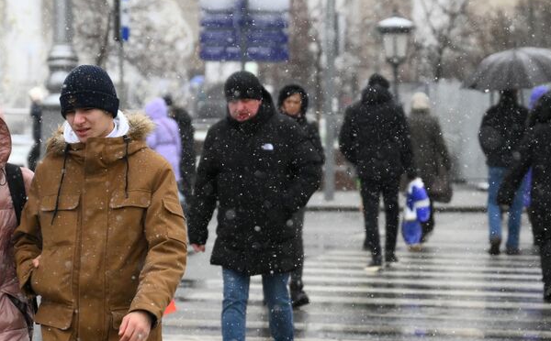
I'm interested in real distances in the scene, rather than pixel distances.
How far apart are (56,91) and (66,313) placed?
19.7 metres

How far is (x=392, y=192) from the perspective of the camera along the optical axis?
1695 cm

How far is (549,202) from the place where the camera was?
13906mm

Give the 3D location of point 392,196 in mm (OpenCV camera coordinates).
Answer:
(1247, 280, 17121)

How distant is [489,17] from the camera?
175ft

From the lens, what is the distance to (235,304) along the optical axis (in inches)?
382

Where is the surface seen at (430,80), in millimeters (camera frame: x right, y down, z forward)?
(4700, -2744, 48977)

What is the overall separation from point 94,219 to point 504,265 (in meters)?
12.5

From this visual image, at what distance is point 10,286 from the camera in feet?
19.2

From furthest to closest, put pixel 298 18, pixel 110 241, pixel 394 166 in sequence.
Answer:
pixel 298 18, pixel 394 166, pixel 110 241

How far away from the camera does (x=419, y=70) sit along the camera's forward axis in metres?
53.1

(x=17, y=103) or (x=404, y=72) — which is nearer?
(x=17, y=103)

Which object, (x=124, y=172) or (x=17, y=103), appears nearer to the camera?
(x=124, y=172)

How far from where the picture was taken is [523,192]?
776 inches

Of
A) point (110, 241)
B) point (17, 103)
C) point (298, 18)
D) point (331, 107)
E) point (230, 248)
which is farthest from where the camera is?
point (298, 18)

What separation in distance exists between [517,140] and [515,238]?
126 cm

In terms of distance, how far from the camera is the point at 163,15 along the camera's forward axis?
58172 millimetres

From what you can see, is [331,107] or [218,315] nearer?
[218,315]

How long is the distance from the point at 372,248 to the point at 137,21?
1568 inches

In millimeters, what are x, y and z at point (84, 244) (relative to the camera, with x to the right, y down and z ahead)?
(-675, 260, 5639)

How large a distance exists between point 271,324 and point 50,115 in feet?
52.2

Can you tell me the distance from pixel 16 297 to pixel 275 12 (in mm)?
25331

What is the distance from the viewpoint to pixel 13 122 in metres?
44.2
